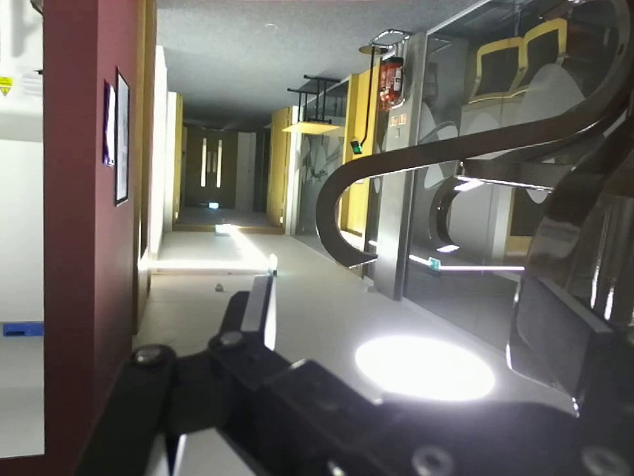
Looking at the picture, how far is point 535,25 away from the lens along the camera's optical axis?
398.5 centimetres

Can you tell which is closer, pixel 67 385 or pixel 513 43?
pixel 67 385

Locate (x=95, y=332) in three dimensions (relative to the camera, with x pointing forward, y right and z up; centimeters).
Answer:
(198.0, -92.0, -39.1)

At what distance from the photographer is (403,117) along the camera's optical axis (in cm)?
541.7

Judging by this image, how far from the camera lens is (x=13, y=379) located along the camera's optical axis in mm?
2195

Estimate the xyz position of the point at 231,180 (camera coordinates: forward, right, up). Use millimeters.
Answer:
(8484, -1520, 1028)

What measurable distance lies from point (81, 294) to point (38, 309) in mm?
545

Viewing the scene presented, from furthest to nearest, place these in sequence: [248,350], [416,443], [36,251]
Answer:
[36,251]
[248,350]
[416,443]

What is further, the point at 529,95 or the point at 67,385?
the point at 529,95

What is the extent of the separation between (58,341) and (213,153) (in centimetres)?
675.5

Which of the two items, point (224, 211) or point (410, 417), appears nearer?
point (410, 417)

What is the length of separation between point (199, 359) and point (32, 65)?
2807 mm

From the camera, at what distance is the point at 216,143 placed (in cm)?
832.1

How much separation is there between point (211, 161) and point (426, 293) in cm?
479.7

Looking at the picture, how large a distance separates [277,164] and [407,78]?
325.1cm

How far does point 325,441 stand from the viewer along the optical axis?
0.263ft

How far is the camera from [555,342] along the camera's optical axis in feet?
0.467

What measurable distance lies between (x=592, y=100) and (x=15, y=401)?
8.188 feet

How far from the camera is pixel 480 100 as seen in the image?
450.2cm

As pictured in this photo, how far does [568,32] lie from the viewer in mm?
3695

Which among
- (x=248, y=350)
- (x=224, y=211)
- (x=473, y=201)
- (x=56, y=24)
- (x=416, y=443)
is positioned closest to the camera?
(x=416, y=443)

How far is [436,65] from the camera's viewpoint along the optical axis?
5.034 metres

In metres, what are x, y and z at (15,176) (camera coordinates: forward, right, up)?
(2.171, -1.371, 0.281)
